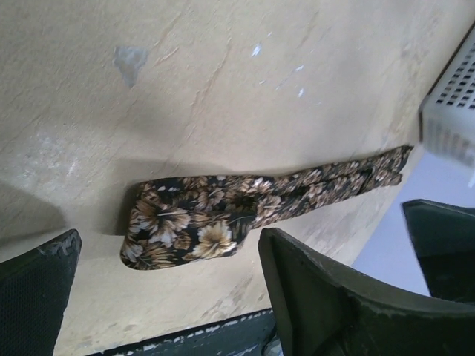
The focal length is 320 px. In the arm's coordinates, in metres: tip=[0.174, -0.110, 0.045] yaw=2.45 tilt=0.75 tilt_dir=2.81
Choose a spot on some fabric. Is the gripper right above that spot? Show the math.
Fabric: at (195, 213)
Going straight down, the gripper lands at: (155, 217)
Offset right in the image ≈ 0.022 m
Offset up in the image ≈ -0.005 m
Image right, in the arm's axes = (cos(yaw), sin(yaw)) = (cos(2.45), sin(2.45)) = (-0.770, 0.638)
Image up, in the arm's axes = (-sin(yaw), cos(yaw)) = (-0.638, -0.770)
Move = offset right * image right + offset up * image up = 0.022 * (-0.770, 0.638) + (-0.005) * (-0.638, -0.770) = (-0.014, 0.018) m
Goal = tip + move = (0.174, -0.110) + (-0.014, 0.018) = (0.160, -0.092) m
Length of the move = sqrt((-0.014)^2 + 0.018^2) = 0.023 m
Lined up (within 0.02 m)? 0.023 >= 0.02, so no
